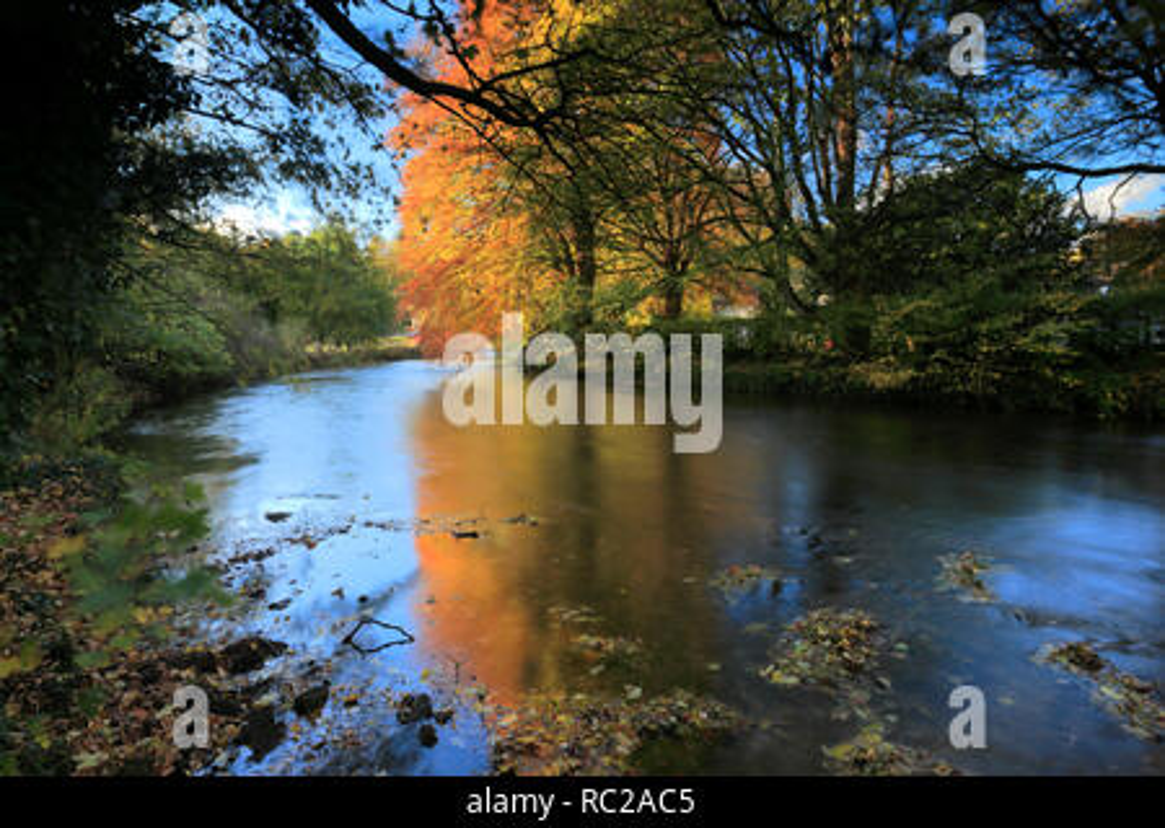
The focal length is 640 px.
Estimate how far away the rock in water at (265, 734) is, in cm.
338.3
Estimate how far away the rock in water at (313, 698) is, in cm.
366.7
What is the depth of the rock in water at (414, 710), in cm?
363.5
